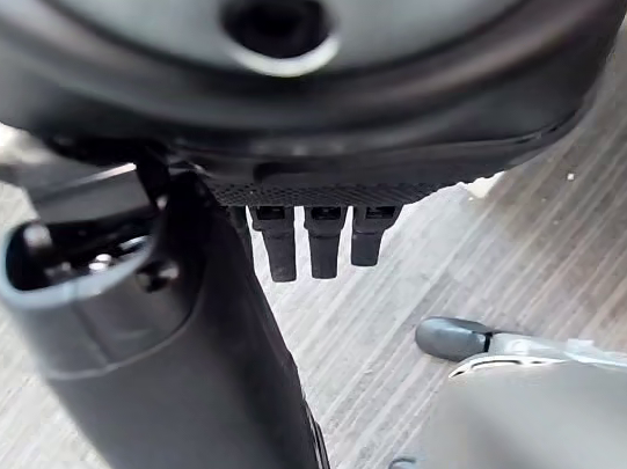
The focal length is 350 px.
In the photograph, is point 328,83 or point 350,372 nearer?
point 328,83

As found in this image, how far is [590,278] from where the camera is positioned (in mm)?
557

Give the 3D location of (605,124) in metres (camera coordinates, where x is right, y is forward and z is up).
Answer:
(0.471, 0.558, 0.178)

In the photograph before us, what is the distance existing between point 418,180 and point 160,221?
5.1cm

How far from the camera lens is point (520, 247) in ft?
1.919

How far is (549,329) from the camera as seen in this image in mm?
570

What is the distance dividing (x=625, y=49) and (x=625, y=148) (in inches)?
6.45

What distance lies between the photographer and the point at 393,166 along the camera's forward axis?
6.7cm

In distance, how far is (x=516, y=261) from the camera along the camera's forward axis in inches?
23.09

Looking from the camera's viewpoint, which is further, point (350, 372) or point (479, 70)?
point (350, 372)

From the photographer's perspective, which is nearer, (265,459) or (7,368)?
(265,459)

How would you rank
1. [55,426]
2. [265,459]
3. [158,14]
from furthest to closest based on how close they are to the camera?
[55,426] → [265,459] → [158,14]

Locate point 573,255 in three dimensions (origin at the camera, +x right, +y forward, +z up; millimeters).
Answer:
(421, 565, -34)

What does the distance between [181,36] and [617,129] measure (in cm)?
73.3

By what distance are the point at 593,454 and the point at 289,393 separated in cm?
16.9

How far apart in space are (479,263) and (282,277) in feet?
1.712

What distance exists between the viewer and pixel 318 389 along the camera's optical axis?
2.229ft

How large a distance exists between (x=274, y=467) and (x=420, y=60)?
0.276ft

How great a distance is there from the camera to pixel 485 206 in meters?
0.602

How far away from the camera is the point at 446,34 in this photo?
42 mm

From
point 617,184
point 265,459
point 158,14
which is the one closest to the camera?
point 158,14

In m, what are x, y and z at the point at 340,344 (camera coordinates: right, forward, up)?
(0.051, 0.668, -0.210)

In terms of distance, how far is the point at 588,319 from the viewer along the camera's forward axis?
0.556m
